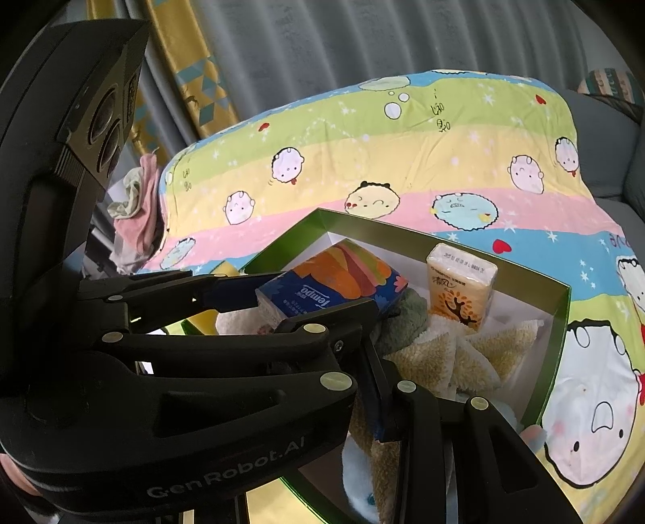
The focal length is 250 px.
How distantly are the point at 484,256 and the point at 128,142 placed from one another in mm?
1401

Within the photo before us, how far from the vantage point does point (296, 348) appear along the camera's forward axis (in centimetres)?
6.5

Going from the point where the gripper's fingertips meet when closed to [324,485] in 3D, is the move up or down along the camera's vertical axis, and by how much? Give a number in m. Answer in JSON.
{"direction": "down", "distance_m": 0.110}

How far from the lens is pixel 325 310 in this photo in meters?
0.09

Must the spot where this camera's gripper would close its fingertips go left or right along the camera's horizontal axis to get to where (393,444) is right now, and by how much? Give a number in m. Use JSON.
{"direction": "right", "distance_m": 0.027}

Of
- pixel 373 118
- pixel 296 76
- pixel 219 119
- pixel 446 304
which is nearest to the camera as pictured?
pixel 446 304

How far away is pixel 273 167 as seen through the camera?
456mm

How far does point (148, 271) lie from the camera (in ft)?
1.62

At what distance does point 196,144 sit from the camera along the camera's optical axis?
0.57 meters

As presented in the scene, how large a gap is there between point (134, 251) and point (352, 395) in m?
0.76

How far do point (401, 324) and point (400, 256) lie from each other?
116mm

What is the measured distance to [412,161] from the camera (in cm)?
38.2

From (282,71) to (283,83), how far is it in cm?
4.7

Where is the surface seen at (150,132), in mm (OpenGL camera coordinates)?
(-788, 667, -814)

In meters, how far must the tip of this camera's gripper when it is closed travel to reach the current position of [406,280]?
0.06

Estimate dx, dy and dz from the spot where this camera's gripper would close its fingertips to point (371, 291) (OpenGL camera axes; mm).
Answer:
(26, 28, -1)

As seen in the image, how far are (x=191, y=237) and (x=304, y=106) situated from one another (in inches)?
15.61

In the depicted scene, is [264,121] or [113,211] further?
[113,211]

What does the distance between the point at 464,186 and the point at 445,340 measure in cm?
36.2

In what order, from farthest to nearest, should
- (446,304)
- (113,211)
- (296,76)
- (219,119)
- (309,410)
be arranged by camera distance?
(219,119), (296,76), (113,211), (446,304), (309,410)

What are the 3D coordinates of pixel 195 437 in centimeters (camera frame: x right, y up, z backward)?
(-2.1, -2.7, -3.1)

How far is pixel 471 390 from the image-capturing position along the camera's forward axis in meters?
0.10

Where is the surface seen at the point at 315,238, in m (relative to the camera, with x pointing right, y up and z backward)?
(-0.006, 0.045, -0.299)

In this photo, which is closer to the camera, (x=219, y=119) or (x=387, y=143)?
(x=387, y=143)

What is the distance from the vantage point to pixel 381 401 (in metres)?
0.07

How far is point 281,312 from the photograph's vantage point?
0.377 feet

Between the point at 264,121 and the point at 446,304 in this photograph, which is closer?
the point at 446,304
